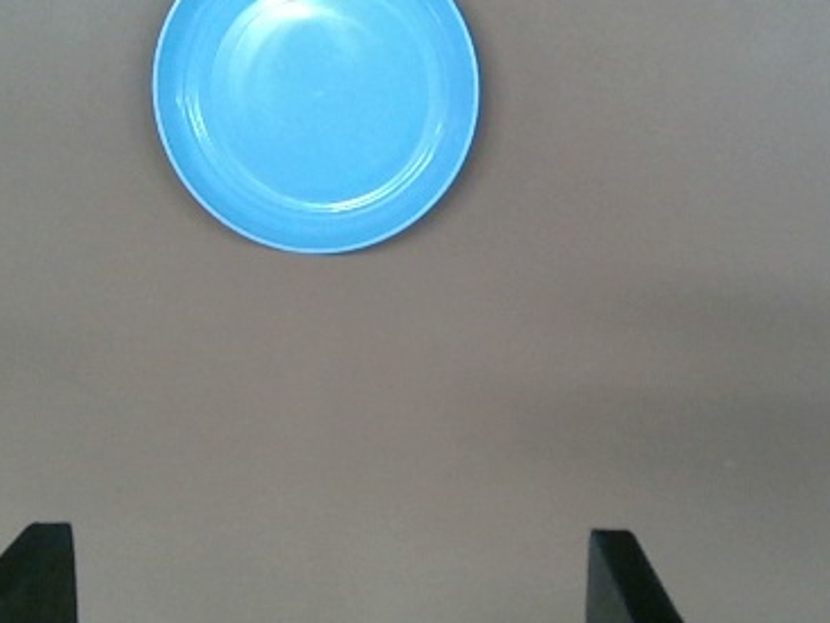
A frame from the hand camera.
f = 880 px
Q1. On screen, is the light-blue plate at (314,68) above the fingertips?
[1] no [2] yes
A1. [2]

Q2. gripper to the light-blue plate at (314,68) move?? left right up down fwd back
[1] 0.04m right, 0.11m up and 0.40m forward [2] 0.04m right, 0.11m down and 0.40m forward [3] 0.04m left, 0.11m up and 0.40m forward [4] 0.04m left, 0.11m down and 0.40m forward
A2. [3]

